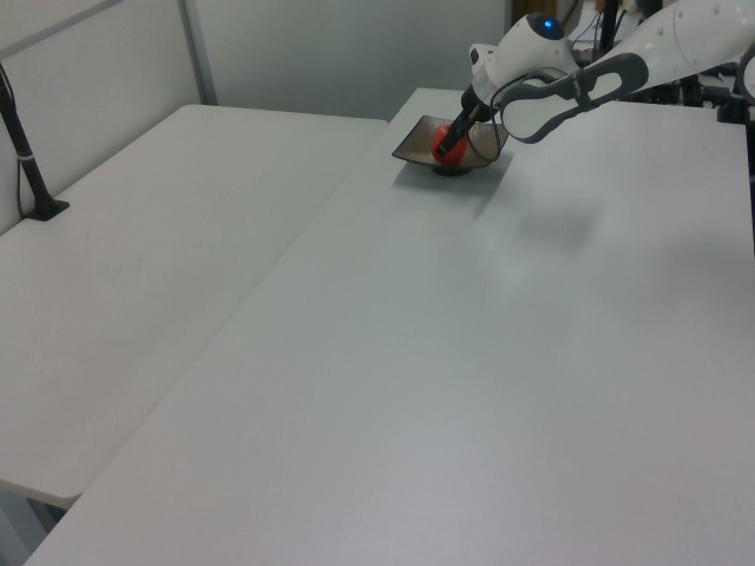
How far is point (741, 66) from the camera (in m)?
0.960
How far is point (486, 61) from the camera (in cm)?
131.1
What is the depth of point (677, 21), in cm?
103.5
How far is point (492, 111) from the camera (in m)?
1.369
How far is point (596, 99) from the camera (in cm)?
112.4
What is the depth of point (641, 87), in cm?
109.5
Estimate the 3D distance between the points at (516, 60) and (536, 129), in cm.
13.6
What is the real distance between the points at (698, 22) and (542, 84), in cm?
26.2
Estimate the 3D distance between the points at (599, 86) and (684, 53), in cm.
12.6
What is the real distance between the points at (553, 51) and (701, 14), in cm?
25.9
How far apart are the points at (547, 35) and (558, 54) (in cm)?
3.8
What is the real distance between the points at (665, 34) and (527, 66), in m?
0.254
